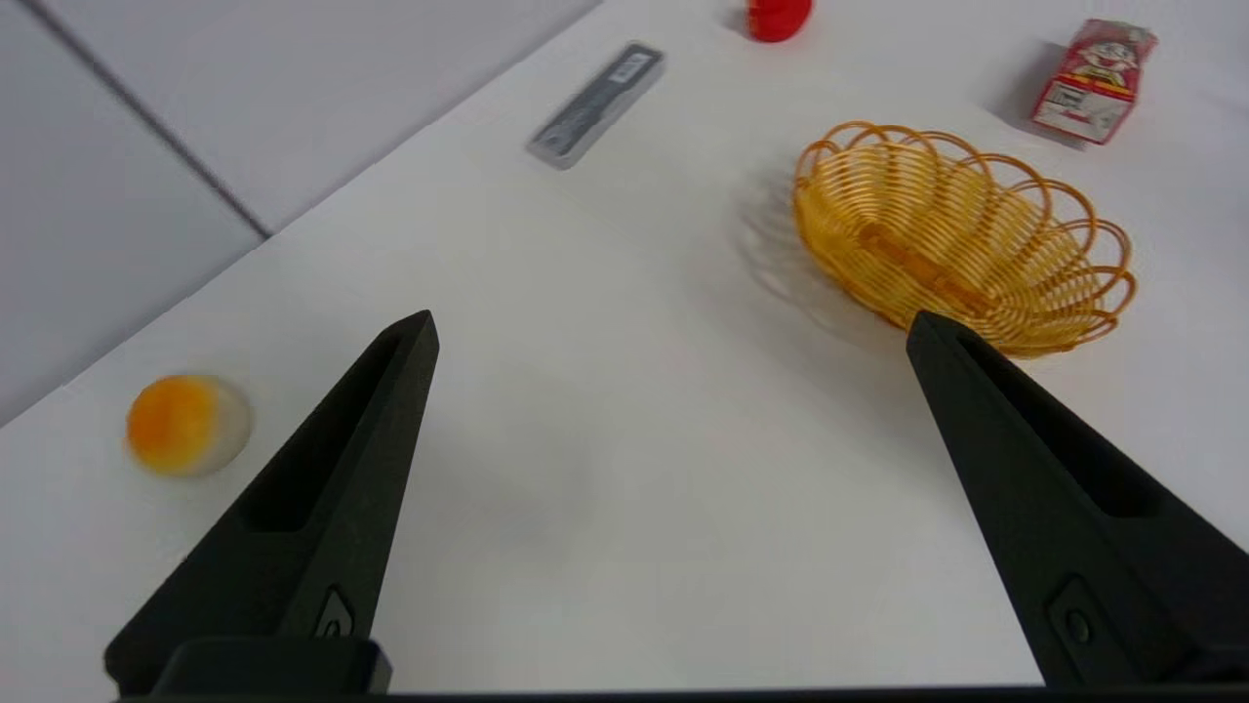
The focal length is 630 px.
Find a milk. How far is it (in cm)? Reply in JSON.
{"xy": [1093, 77], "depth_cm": 37.8}
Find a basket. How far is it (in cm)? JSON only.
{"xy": [961, 244], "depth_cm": 36.4}
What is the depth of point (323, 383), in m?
0.392
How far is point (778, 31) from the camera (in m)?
0.475
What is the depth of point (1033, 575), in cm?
8.8
